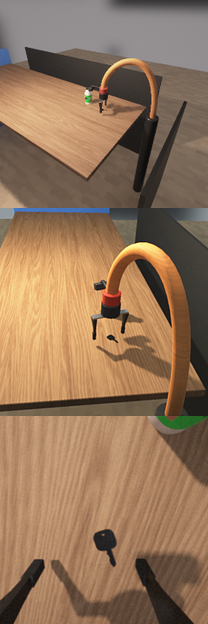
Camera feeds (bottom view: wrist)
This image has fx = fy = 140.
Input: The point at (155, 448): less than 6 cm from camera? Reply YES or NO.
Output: NO
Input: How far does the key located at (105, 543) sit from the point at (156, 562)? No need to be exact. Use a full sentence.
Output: The key located at (105, 543) lies at a distance from the point at (156, 562) of about 7 cm.
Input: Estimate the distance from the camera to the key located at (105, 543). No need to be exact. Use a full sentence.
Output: From the viewpoint of this photo, the key located at (105, 543) is 17 cm away.
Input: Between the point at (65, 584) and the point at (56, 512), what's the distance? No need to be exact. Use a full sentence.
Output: The distance of the point at (65, 584) from the point at (56, 512) is about 10 cm.
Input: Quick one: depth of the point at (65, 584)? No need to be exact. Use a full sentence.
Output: The point at (65, 584) has a depth from the camera of 19 cm.
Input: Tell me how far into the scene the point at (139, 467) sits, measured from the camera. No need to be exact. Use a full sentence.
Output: The range from the camera to the point at (139, 467) is 16 cm.
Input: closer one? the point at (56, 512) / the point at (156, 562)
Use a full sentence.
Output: Depth-wise, of the point at (56, 512) and the point at (156, 562), the nearer is the point at (56, 512).
